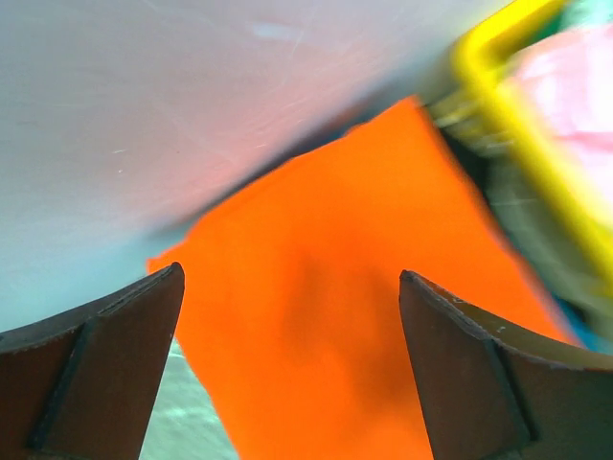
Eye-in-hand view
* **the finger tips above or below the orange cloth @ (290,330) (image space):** Above.
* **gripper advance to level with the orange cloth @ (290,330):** 20 millimetres.
